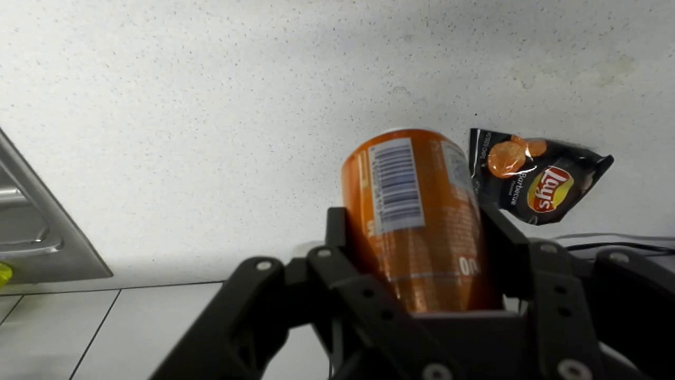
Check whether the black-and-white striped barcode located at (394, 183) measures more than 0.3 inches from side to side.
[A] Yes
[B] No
A
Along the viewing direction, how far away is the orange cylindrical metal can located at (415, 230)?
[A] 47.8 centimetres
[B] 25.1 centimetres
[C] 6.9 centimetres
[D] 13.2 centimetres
D
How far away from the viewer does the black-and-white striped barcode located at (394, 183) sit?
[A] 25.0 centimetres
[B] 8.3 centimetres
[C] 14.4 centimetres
C
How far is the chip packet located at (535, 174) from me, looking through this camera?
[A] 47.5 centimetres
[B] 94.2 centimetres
A
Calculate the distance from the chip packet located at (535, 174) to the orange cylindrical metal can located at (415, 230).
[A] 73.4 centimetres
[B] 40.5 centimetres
B
